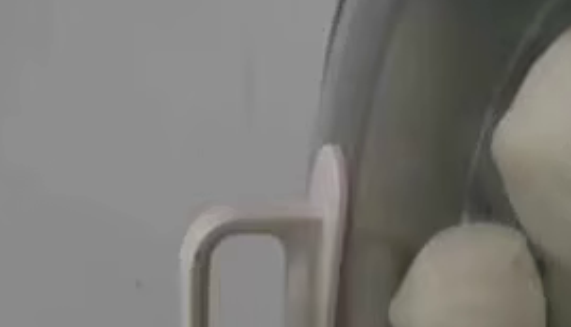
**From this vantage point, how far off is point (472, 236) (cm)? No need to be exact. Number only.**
31

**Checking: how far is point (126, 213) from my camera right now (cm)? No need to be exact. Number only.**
52

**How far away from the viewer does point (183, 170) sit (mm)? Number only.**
527

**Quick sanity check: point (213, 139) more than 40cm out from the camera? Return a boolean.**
True

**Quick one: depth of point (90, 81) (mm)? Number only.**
507

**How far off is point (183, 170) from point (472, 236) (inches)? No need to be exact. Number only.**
11

